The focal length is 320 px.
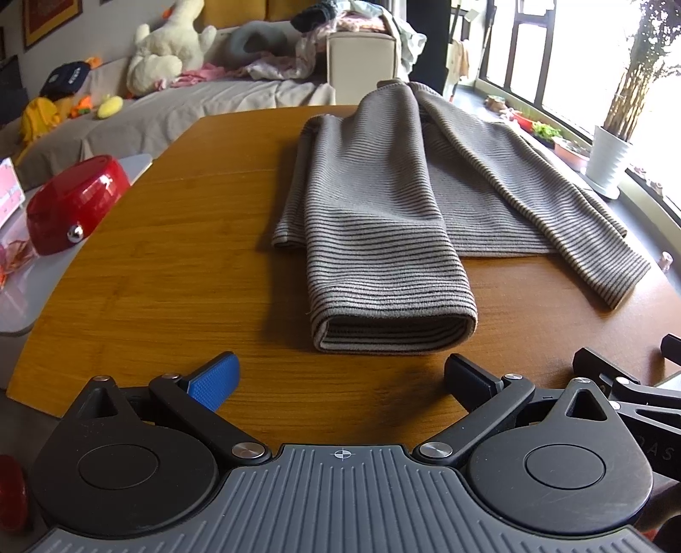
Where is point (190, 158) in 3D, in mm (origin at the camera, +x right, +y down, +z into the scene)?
(-188, -153, 345)

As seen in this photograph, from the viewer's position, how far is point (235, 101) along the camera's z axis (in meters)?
0.972

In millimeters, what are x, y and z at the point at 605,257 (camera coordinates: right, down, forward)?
(229, -21, 203)

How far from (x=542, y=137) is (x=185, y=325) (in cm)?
281.1

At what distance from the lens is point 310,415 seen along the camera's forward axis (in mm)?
136

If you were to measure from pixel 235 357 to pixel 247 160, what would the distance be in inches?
10.34

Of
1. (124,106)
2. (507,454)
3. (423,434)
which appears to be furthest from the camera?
(124,106)

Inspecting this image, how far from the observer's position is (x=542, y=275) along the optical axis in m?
0.203

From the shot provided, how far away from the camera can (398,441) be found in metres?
0.127

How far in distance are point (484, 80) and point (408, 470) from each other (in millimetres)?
4433

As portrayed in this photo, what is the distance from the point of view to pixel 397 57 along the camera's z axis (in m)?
0.895

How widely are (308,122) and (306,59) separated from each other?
88.6 centimetres

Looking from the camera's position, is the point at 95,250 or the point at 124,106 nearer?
the point at 95,250

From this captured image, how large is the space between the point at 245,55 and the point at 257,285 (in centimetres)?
156.5

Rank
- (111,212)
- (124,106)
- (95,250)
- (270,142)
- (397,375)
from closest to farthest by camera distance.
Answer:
(397,375) → (95,250) → (111,212) → (270,142) → (124,106)

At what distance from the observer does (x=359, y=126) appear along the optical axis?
304 mm

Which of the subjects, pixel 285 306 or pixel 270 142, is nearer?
pixel 285 306

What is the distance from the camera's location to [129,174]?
594 mm

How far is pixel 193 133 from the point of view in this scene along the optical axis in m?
0.421

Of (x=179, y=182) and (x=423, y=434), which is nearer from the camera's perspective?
(x=423, y=434)

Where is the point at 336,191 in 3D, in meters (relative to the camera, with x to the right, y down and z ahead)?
(-0.003, -0.069, 0.239)

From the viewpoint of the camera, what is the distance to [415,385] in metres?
0.147

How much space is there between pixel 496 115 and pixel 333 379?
3287mm
